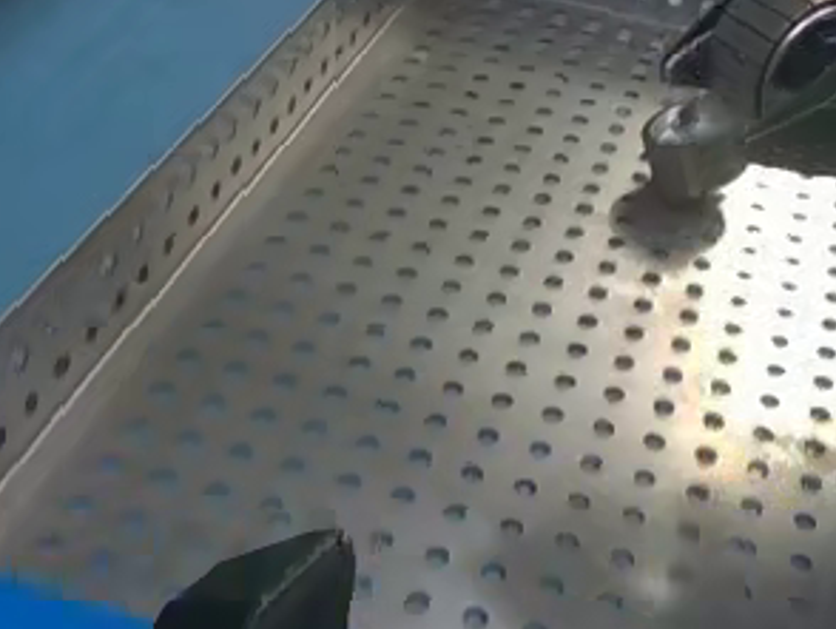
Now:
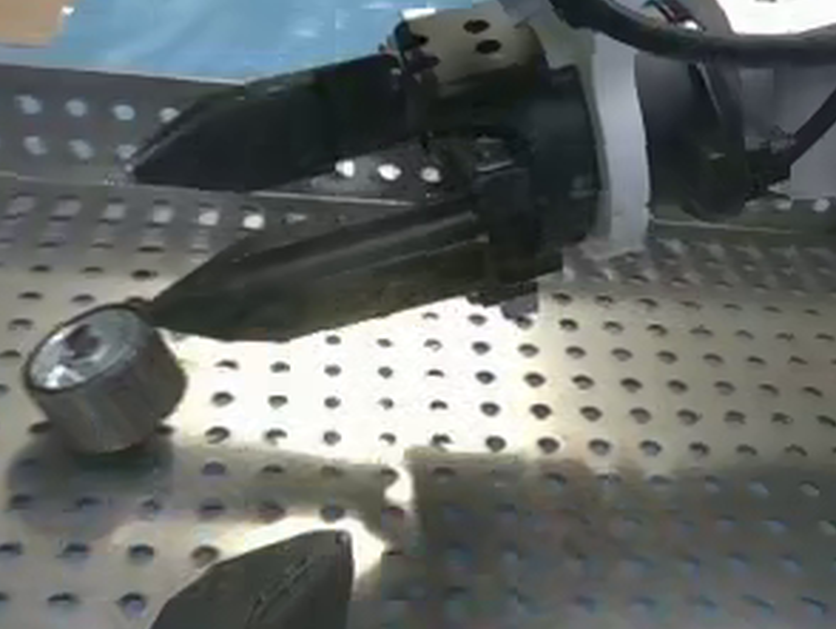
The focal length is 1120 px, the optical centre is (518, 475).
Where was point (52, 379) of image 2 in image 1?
[661, 139]
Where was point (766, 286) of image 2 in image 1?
out of view
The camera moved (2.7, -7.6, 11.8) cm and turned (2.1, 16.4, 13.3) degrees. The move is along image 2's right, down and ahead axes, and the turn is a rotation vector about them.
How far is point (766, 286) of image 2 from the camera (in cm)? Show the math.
Match in image 1: out of view, so can't triangulate
Depth by eye ≈ 39.5 cm
